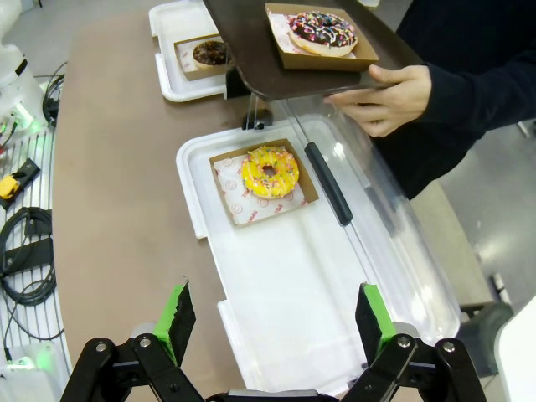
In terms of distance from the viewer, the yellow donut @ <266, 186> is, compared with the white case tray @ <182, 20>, closer.
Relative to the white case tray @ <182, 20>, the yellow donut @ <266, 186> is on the right in the image.
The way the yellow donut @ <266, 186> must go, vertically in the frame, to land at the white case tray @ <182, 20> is up.
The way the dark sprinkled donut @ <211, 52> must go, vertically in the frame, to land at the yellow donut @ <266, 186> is down.
